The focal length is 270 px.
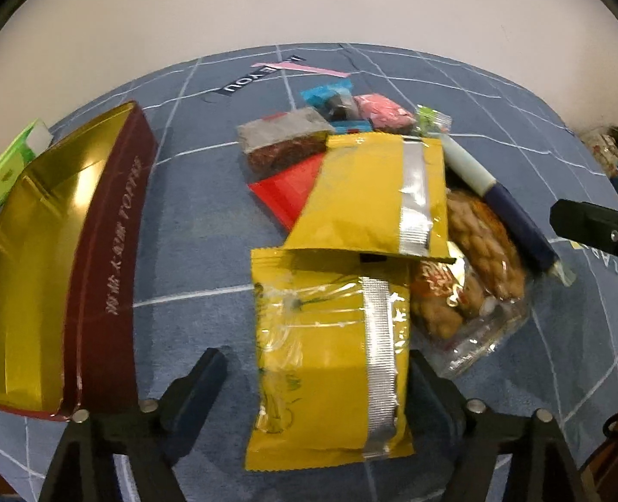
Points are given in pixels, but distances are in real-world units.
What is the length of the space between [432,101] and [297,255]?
0.26 metres

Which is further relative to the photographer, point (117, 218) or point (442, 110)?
point (442, 110)

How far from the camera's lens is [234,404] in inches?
4.07

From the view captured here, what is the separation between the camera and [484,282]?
11.2 cm

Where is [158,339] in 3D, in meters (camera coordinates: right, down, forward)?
(-0.080, 0.045, 0.118)

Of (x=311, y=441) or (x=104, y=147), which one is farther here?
(x=104, y=147)

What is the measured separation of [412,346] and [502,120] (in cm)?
33.1

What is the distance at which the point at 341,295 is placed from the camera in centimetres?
10.6

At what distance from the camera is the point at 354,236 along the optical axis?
0.343ft

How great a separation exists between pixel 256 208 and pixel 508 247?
0.15 m

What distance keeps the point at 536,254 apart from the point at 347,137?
138mm

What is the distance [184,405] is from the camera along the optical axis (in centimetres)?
6.7

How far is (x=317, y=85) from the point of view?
0.25 metres

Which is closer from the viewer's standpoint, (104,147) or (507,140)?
(104,147)

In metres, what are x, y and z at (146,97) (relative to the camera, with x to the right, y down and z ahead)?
(-0.223, -0.219, 0.269)

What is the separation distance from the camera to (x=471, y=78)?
0.32 meters

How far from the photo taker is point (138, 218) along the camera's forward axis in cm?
15.4
